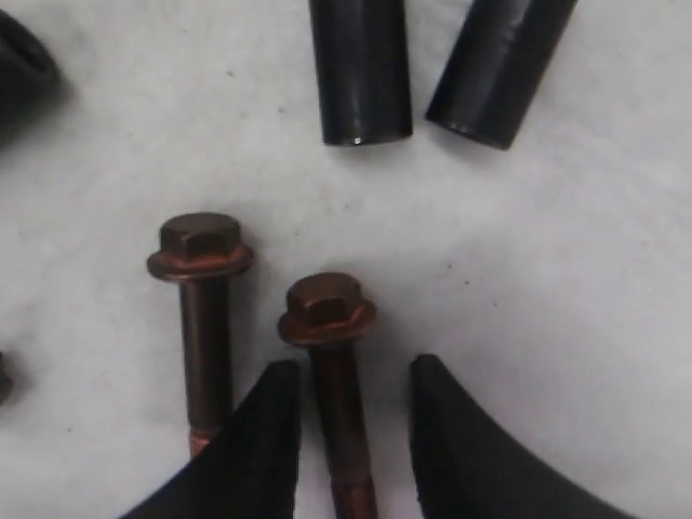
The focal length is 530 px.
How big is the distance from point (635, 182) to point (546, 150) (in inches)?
0.81

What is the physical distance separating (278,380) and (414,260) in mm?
39

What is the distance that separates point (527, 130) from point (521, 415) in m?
0.07

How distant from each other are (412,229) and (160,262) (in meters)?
0.05

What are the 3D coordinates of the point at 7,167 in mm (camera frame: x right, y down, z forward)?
(-70, -15, 109)

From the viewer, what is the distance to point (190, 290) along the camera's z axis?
0.10 metres

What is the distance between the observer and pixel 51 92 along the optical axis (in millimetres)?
106

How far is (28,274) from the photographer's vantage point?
0.11 meters

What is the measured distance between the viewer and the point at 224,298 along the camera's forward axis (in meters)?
0.11

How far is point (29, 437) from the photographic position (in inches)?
4.85

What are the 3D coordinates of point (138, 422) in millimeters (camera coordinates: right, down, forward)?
(-49, 42, 123)

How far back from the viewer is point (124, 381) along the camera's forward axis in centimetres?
12.1

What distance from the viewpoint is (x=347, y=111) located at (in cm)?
9.5

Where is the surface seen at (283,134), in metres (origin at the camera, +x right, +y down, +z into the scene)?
(-0.014, -0.022, 0.110)

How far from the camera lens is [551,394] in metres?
0.12

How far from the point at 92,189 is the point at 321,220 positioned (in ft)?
0.16

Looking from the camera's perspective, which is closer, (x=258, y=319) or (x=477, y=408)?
(x=477, y=408)

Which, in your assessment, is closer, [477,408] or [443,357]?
[477,408]

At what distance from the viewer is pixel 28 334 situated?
4.63 inches

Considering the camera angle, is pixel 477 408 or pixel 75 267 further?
pixel 75 267

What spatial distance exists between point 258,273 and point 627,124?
0.275 ft
